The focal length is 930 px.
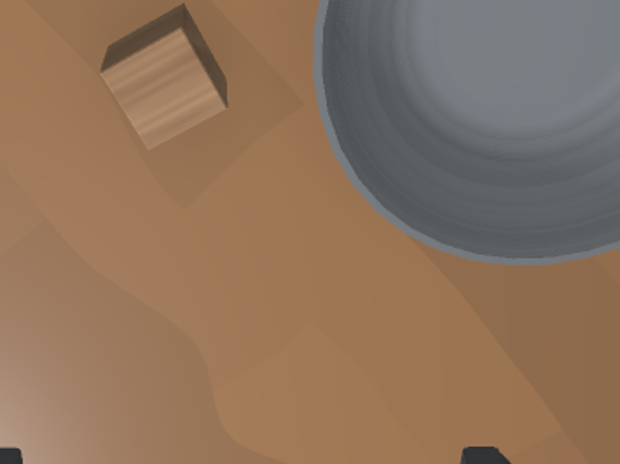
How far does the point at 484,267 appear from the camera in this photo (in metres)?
0.407

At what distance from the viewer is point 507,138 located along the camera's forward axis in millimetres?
375

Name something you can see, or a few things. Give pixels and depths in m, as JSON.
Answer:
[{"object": "bowl", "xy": [570, 34], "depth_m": 0.359}, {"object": "block", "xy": [165, 77], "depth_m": 0.321}]

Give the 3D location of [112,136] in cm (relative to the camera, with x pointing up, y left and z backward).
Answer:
(3.7, 7.7, -36.3)

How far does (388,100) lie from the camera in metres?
0.354

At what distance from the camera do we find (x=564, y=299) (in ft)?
1.371

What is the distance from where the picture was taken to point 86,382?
41.6 cm

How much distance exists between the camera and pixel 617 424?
0.454 meters

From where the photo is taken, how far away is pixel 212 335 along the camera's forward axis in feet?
1.346

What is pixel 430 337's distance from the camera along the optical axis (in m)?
0.421
